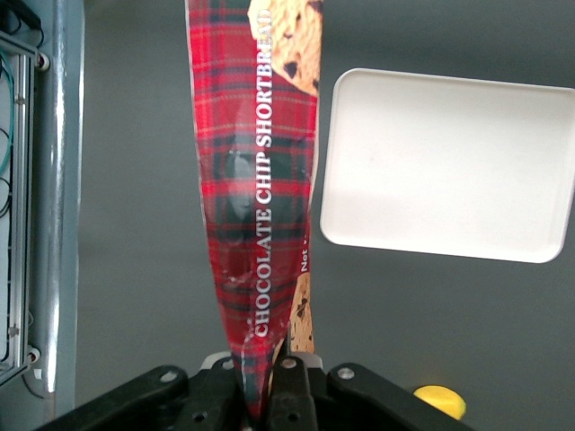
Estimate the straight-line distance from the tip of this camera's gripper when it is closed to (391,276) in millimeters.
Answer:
435

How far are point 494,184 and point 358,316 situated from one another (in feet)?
0.975

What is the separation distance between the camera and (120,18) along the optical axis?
0.528m

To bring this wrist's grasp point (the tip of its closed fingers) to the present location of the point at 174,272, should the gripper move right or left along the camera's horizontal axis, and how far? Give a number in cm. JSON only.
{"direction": "left", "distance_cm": 17.7}

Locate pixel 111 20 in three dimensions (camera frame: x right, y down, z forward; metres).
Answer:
(-0.272, -0.306, 0.528)

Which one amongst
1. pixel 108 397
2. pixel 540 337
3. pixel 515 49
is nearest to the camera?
pixel 108 397

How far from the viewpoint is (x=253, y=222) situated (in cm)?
8.8

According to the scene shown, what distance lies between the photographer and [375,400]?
0.094 m

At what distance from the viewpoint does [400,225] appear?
0.550 meters

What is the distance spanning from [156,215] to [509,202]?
0.558 m

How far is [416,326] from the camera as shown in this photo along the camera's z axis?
568mm

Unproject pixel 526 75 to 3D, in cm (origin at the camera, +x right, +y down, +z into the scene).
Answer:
(35.4, -21.6, 51.8)

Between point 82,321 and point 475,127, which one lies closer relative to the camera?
point 475,127

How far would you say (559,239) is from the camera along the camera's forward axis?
0.544 metres

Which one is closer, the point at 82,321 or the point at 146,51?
the point at 146,51

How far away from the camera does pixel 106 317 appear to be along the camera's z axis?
0.584 m

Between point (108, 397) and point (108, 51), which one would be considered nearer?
point (108, 397)

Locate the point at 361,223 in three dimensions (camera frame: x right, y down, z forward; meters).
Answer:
(0.113, 0.005, 0.551)

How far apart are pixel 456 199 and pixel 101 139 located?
0.567 metres

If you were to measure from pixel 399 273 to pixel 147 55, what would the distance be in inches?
20.52

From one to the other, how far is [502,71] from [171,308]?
638 millimetres

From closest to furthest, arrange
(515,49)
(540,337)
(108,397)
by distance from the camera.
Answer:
(108,397) < (515,49) < (540,337)

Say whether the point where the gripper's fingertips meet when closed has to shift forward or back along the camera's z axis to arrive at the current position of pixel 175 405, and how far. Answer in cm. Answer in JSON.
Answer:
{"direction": "back", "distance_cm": 5.9}

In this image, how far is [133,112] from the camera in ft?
1.782

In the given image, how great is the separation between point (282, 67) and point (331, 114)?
469 mm

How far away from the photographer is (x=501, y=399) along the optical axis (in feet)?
1.894

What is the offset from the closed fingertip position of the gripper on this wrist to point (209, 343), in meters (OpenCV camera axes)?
(-0.122, 0.155, 0.420)
